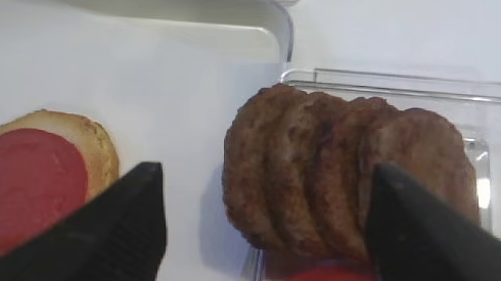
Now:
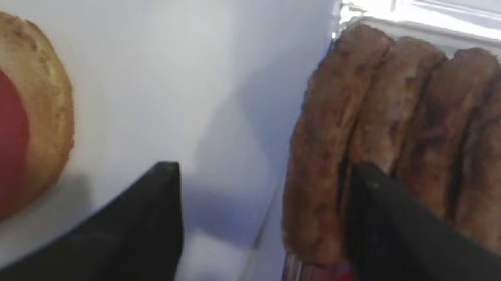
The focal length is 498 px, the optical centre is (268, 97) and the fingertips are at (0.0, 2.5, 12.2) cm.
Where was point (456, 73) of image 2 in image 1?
[346, 105]
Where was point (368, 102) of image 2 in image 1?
[277, 120]
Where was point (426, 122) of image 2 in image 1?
[322, 132]
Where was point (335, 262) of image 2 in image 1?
[271, 238]
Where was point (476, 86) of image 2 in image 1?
[361, 112]
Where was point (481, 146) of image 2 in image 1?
[366, 148]
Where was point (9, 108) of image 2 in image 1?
[76, 168]
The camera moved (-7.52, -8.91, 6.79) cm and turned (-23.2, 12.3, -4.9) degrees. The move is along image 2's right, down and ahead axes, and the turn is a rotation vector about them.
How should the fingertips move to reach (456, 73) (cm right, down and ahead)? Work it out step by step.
Same point in image 1: (346, 105)
Lens distortion: small
With the camera's turn undone = (346, 105) rotated by (23.2, -12.3, 4.9) degrees = (247, -104)
Parallax in x = 247 - 456 = -209 px
Pixels from centre = 247 - 268 = -21 px
Depth = (focal length × move right - pixels from centre × move ahead) / parallax = (498 × (-7.52) - (-21) × 6.79) / (-209) = (-3744.96 - (-142.59)) / (-209) = -3602.37 / (-209) = 17.2 cm
Right of the camera = (x - centre x) × depth / focal length = (456 - 268) × 17.2 / 498 = 6.5 cm
Down from the camera = (y - centre y) × depth / focal length = (73 - 97) × 17.2 / 498 = -0.8 cm
From the fingertips = (right, down, depth) - fingertips = (6.5, -0.8, 17.2) - (0.0, 2.5, 12.2) = (6.5, -3.3, 5.0) cm
Between the fingers? no
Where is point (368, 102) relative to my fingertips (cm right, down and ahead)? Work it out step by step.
Same point in image 1: (277, 120)
Lens distortion: small
With the camera's turn undone = (277, 120) rotated by (23.2, -12.3, 4.9) degrees = (171, -96)
Parallax in y = -96 - 102 = -198 px
Pixels from centre = -96 - 97 = -193 px
Depth = (focal length × move down - pixels from centre × move ahead) / parallax = (498 × (-8.91) - (-193) × 6.79) / (-198) = (-4437.18 - (-1310.47)) / (-198) = -3126.71 / (-198) = 15.8 cm
Right of the camera = (x - centre x) × depth / focal length = (368 - 268) × 15.8 / 498 = 3.2 cm
Down from the camera = (y - centre y) × depth / focal length = (102 - 97) × 15.8 / 498 = 0.2 cm
From the fingertips = (right, down, depth) - fingertips = (3.2, 0.2, 15.8) - (0.0, 2.5, 12.2) = (3.2, -2.3, 3.6) cm
Between the fingers? no
